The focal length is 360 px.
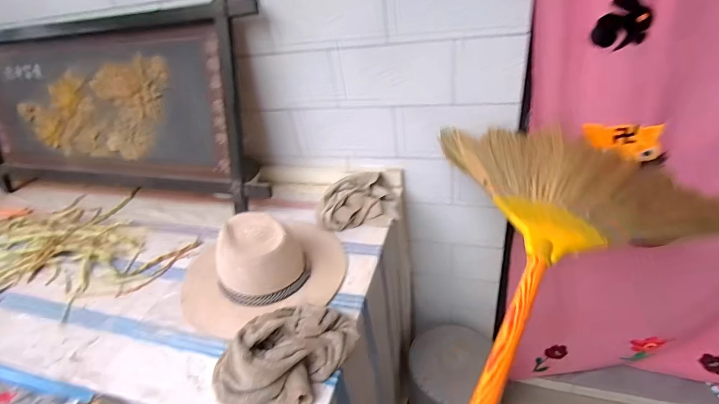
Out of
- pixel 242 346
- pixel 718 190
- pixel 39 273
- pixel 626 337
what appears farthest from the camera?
pixel 626 337

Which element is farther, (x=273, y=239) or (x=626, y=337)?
(x=626, y=337)

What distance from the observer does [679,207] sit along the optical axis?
0.61 meters

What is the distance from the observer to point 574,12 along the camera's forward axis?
644 millimetres

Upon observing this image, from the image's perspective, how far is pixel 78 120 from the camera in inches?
41.27

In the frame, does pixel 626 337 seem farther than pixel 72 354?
Yes

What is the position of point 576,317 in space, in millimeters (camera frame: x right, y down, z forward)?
(693, 371, 1162)

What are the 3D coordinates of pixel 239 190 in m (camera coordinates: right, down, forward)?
(-0.293, -0.027, 0.881)

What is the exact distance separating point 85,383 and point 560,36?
1040mm

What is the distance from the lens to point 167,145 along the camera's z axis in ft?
3.32

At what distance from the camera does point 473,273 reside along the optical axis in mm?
1068

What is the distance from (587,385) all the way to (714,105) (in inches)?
39.32

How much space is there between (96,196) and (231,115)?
62.6 cm

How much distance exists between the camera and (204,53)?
86.9 cm

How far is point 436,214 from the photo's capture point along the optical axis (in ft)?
3.30

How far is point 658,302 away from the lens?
3.492ft

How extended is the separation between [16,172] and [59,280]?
62.0 centimetres

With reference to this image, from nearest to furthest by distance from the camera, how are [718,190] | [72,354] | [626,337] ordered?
[72,354]
[718,190]
[626,337]

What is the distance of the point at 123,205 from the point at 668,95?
4.465 ft

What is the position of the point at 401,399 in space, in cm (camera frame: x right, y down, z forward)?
(13.7, 64.7, 118.4)

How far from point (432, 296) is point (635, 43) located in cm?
85.5

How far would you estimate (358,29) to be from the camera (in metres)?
0.78

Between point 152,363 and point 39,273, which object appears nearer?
point 152,363
